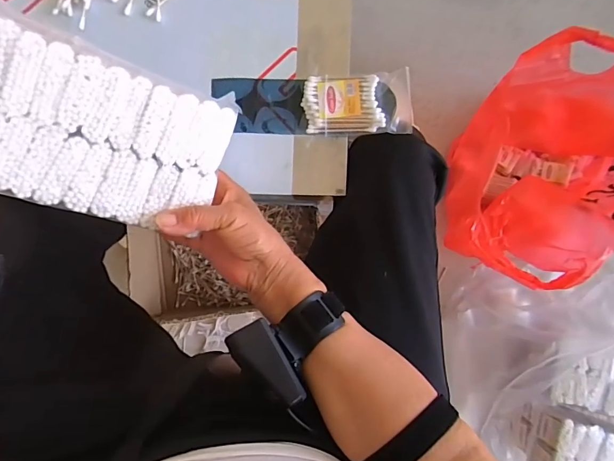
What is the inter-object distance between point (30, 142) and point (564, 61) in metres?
0.822

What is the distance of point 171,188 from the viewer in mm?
337

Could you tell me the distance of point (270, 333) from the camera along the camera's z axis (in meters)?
0.321

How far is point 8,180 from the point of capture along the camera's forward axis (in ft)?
0.990

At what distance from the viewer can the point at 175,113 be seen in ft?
1.056

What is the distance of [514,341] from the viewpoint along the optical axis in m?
0.760

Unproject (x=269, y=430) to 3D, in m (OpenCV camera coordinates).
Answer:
(-0.028, 0.157, 0.326)

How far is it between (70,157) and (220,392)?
0.235 m

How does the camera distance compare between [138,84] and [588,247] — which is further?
[588,247]

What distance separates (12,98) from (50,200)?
72 mm

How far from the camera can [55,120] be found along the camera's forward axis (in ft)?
0.978

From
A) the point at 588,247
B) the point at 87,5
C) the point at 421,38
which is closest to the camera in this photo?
the point at 87,5

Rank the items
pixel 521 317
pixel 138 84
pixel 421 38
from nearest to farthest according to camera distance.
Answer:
pixel 138 84 < pixel 521 317 < pixel 421 38

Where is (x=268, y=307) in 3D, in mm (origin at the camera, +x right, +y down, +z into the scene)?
(-31, 64, 346)

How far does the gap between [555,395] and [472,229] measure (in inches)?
11.51

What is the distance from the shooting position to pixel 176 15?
0.451 meters

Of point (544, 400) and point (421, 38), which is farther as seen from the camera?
point (421, 38)

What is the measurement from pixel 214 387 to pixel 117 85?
27.3 cm

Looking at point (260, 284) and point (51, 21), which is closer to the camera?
point (260, 284)

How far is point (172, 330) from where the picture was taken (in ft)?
2.293

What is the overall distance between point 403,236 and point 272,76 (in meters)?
0.223

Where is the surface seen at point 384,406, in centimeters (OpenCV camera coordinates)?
(5.7, 12.7, 29.1)

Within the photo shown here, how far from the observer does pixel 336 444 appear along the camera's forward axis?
31.6 centimetres
